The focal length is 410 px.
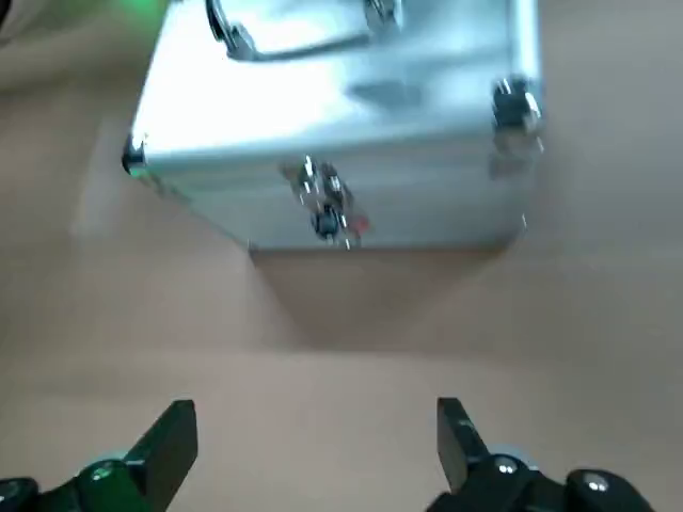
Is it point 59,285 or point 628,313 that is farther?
point 59,285

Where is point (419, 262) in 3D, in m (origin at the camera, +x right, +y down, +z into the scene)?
(0.063, 0.004, 0.338)

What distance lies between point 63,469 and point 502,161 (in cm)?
45.7

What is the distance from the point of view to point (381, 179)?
0.243m

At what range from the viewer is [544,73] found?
0.358m

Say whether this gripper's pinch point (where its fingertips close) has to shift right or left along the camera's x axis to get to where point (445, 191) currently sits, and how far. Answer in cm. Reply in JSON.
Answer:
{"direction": "right", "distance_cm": 7.0}

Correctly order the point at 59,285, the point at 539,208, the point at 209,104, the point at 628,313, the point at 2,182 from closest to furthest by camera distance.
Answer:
the point at 209,104
the point at 628,313
the point at 539,208
the point at 59,285
the point at 2,182

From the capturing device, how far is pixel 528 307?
0.300m

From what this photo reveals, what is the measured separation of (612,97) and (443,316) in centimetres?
22.5

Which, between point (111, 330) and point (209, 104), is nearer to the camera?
point (209, 104)

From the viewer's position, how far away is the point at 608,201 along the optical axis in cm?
30.6

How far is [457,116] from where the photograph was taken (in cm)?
19.8

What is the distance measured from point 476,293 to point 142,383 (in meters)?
0.313

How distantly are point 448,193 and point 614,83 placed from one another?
0.678 feet

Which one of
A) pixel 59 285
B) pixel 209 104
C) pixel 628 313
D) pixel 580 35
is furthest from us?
pixel 59 285

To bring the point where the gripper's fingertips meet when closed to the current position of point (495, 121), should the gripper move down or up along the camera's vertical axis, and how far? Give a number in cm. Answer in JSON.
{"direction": "up", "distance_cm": 11.9}

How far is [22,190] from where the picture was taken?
55.2 cm

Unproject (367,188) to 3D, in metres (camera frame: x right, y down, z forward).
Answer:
(0.015, -0.043, 0.254)

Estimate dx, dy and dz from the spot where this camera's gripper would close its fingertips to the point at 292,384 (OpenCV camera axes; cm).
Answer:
(-3.2, 5.0, 18.3)

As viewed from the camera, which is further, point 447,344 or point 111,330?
point 111,330

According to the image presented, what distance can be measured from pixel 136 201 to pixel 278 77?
1.014ft

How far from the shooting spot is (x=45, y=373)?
430 mm

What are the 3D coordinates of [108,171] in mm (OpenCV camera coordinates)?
(-290, -107, 507)

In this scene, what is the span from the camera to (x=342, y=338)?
1.111 ft

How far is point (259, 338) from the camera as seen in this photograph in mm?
363

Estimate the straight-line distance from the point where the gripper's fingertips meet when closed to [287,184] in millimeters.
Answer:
145

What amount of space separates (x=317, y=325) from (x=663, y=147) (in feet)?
0.980
